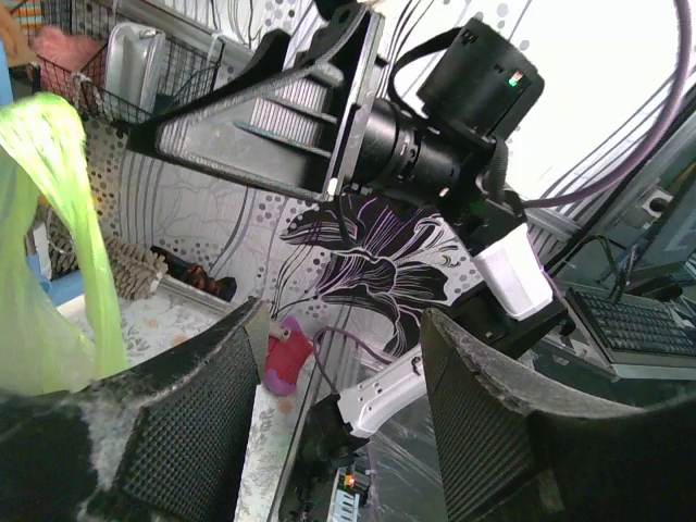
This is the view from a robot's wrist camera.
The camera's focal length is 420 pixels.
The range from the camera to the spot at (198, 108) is 18.0cm.
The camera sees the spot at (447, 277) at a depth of 84.9cm.
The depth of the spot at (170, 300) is 82.6cm.
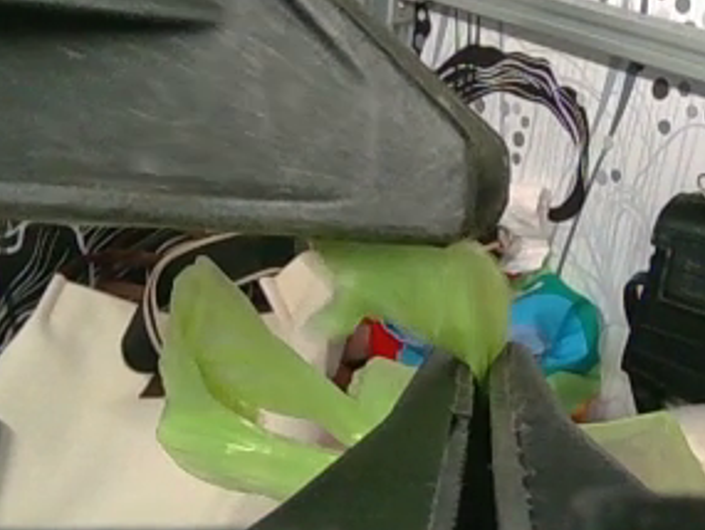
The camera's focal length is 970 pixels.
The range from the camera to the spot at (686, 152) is 69.9cm.
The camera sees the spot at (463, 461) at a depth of 9.7cm.
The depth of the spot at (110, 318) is 75.8cm.
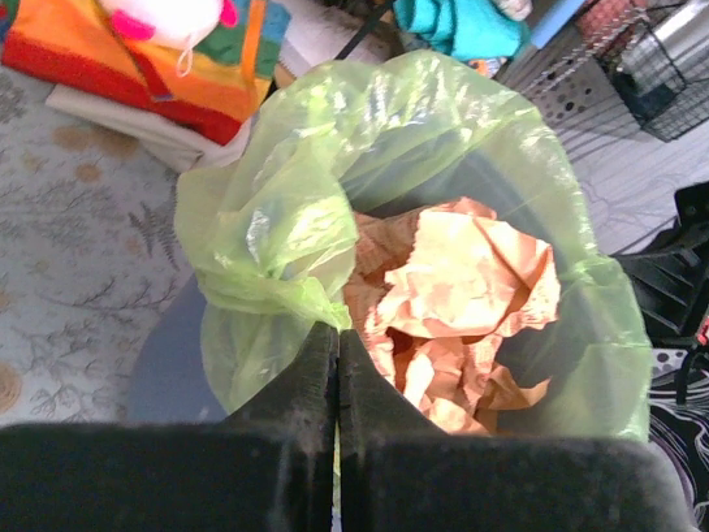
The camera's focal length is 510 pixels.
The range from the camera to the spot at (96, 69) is 45.7cm.
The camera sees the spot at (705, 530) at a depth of 75.7cm.
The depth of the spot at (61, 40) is 44.3cm.
